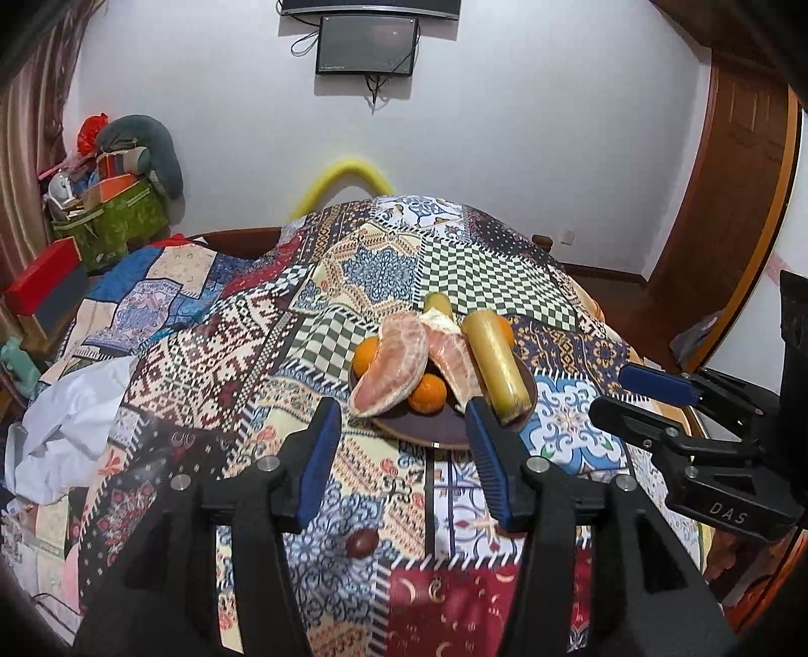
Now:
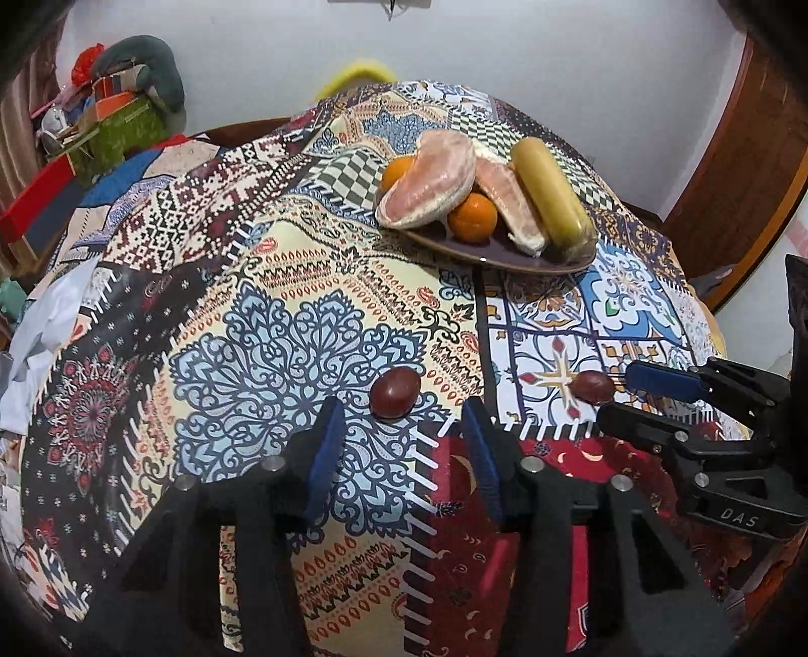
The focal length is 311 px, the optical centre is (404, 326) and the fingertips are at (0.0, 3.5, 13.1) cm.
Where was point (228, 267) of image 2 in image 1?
[241, 445]
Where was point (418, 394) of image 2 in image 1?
[379, 542]
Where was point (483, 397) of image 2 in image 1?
[424, 542]
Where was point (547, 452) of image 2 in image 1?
[468, 577]
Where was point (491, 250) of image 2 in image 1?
[443, 417]
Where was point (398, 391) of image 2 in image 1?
[363, 545]
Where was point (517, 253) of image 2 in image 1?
[463, 419]
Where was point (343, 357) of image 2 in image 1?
[329, 516]
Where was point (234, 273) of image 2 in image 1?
[247, 455]
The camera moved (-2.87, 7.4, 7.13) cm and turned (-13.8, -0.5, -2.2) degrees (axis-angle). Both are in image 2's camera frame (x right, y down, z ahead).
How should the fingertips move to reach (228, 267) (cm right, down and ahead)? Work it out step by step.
Match in image 1: (241, 445)
Lens distortion: too large to triangulate
Depth ≈ 16.4 cm
Right of the camera ≈ -10.7 cm
Down from the camera ≈ -3.5 cm
Offset = (right, down, depth) − fingertips = (-10.7, -3.5, 16.4) − (0.0, 3.5, 13.1) = (-10.7, -7.0, 3.3) cm
Between the fingers? no
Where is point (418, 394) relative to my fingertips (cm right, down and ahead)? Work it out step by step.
Match in image 1: (379, 542)
Lens distortion: too large to triangulate
Depth ≈ 14.1 cm
Right of the camera = (x − centre x) × depth / focal length = (418 − 404) × 14.1 / 311 = 0.6 cm
Down from the camera = (y − centre y) × depth / focal length = (394 − 326) × 14.1 / 311 = 3.1 cm
Offset = (right, down, depth) − fingertips = (0.6, 3.1, 14.1) − (0.0, 3.5, 13.1) = (0.6, -0.4, 1.0) cm
Between the fingers? maybe
